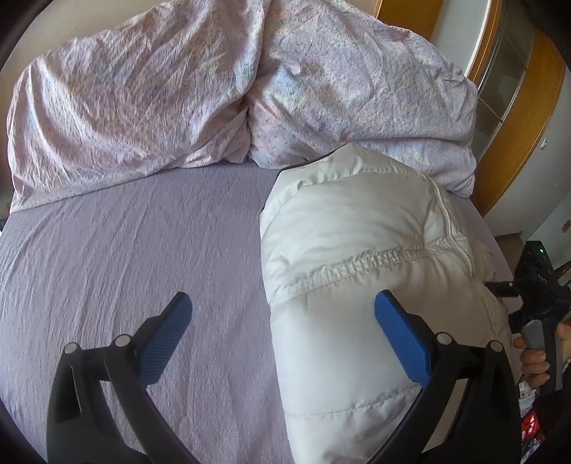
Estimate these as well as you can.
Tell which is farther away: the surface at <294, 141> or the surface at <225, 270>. surface at <294, 141>
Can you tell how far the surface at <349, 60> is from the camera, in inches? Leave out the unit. 9.7
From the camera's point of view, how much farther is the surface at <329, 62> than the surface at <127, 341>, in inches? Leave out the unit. 7.8
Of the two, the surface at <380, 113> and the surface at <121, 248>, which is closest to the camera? surface at <121, 248>
